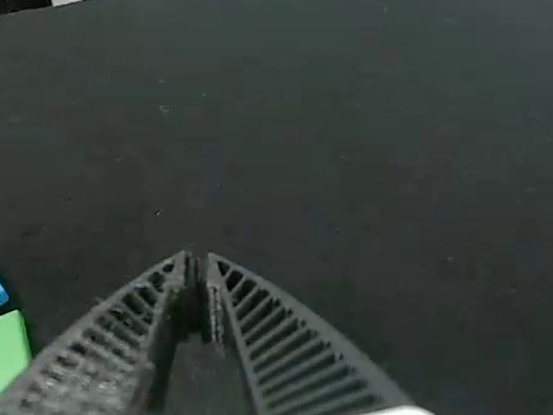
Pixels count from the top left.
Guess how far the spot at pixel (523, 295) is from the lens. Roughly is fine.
0.24 metres

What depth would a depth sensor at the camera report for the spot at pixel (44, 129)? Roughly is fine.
0.30 metres

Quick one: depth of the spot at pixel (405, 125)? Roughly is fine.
0.31 metres

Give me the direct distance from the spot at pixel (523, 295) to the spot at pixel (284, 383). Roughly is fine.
0.18 metres

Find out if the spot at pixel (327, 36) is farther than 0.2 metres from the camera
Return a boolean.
True

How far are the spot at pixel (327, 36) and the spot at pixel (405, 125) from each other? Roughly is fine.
0.10 metres

